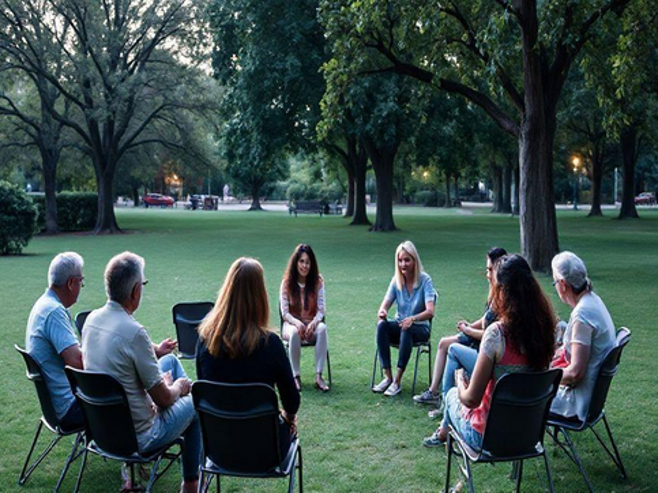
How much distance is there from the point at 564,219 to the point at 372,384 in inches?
1492

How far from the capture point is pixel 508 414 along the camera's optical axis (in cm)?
388

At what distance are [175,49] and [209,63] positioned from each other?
5.97 ft

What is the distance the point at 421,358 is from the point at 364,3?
9333 mm

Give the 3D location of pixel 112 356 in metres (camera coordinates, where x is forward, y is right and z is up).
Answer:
(4.00, -1.24, -0.63)

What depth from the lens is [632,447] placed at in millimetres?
5438

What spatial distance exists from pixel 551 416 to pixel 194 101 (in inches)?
1248

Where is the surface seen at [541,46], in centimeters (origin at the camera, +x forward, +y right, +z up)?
(1564, 474, 445)

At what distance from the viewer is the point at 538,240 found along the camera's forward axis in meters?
16.1

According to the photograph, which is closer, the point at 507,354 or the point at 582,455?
the point at 507,354

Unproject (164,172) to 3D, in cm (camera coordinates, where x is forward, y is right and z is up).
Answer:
(7276, -1715, 773)

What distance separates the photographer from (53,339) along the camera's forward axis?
4.50 metres

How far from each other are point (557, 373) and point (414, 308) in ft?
10.7

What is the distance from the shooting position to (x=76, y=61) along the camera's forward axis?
3161cm

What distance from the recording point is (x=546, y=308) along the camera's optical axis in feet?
13.9

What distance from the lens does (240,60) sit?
100 feet

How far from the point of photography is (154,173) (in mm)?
46391

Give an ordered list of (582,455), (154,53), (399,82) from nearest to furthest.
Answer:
(582,455), (399,82), (154,53)

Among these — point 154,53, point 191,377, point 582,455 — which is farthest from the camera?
point 154,53

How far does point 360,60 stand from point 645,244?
47.4 ft

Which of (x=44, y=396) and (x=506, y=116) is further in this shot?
(x=506, y=116)

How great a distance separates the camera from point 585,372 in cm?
455

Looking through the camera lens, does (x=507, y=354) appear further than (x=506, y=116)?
No
